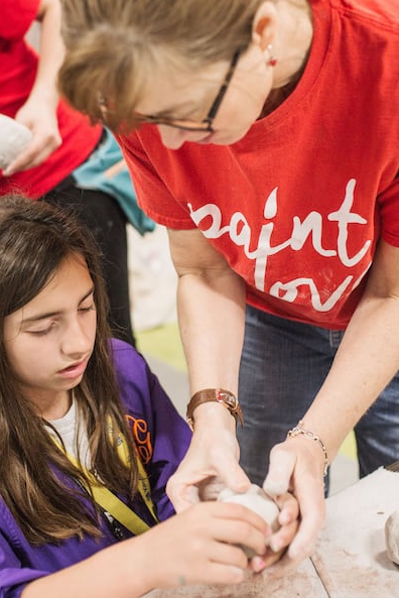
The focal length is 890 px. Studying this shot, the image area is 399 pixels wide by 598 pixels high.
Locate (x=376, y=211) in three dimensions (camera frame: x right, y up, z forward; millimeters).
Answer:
(209, 104, 1055)

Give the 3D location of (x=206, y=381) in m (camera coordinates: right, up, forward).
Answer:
(0.01, -0.11, 1.16)

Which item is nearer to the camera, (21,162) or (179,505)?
(179,505)

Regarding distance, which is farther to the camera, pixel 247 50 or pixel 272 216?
pixel 272 216

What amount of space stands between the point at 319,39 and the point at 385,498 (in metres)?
0.59

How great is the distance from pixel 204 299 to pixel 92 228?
521mm

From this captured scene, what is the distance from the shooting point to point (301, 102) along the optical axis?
95 cm

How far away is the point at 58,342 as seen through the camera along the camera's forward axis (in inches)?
45.4

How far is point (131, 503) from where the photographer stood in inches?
49.5

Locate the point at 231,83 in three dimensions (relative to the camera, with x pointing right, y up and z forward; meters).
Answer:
(0.03, 0.20, 0.80)

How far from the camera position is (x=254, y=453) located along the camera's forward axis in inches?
57.6

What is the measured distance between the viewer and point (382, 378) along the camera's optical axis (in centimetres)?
107

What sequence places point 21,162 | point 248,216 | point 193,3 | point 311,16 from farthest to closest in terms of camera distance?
point 21,162
point 248,216
point 311,16
point 193,3

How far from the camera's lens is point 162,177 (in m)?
1.12

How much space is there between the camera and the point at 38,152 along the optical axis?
5.24 feet

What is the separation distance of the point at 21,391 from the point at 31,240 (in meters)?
0.21

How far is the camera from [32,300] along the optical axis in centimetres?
114

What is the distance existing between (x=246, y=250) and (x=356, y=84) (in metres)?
0.28

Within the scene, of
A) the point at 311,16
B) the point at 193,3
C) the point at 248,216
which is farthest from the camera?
the point at 248,216

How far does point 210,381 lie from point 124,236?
2.31 feet

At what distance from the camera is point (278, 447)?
1.02 meters

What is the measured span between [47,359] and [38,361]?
1cm

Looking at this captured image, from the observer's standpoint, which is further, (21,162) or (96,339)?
(21,162)
